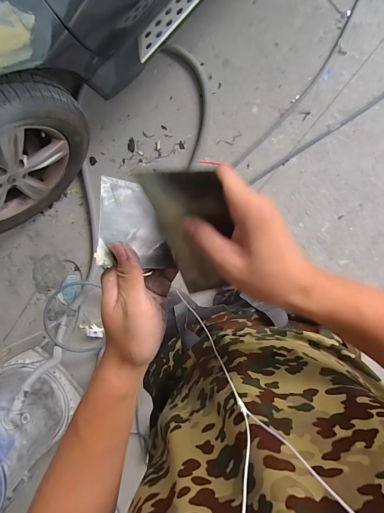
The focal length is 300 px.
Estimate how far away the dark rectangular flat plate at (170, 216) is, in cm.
27.6
